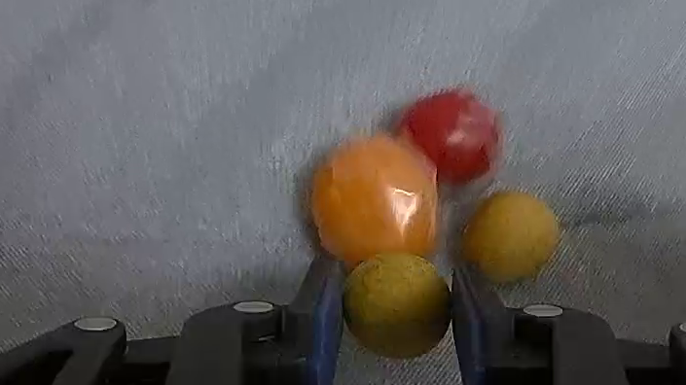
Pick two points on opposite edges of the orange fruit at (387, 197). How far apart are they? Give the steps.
True size ≈ 3.6 cm
Opposite edges: (308, 209), (438, 190)
Size in pixels = √((438 − 308)² + (209 − 190)²) = 131 px
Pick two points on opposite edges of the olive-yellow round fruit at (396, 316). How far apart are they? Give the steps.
True size ≈ 2.2 cm
Opposite edges: (396, 254), (396, 359)
Size in pixels = 359 − 254 = 105 px
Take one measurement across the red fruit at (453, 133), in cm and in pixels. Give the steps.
True size ≈ 3.2 cm
Opposite edges: (420, 97), (491, 173)
Size in pixels = √((491 − 420)² + (173 − 97)²) = 104 px
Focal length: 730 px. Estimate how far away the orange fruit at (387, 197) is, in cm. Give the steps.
Distance from the camera = focal length × true size / size in pixels = 730 × 3.6 / 131 = 20.1 cm
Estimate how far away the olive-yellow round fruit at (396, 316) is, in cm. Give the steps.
Distance from the camera = focal length × true size / size in pixels = 730 × 2.2 / 105 = 15.3 cm
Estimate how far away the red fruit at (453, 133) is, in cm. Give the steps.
Distance from the camera = focal length × true size / size in pixels = 730 × 3.2 / 104 = 22.5 cm
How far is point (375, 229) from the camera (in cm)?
19.2
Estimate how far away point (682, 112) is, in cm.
25.9
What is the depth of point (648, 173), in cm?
24.3
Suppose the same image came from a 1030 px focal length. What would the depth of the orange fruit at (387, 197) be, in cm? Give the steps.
Distance from the camera = focal length × true size / size in pixels = 1030 × 3.6 / 131 = 28.3 cm
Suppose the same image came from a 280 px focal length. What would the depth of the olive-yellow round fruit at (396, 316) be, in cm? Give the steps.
Distance from the camera = focal length × true size / size in pixels = 280 × 2.2 / 105 = 5.9 cm
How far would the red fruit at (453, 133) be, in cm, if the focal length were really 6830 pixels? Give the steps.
Distance from the camera = focal length × true size / size in pixels = 6830 × 3.2 / 104 = 210.2 cm
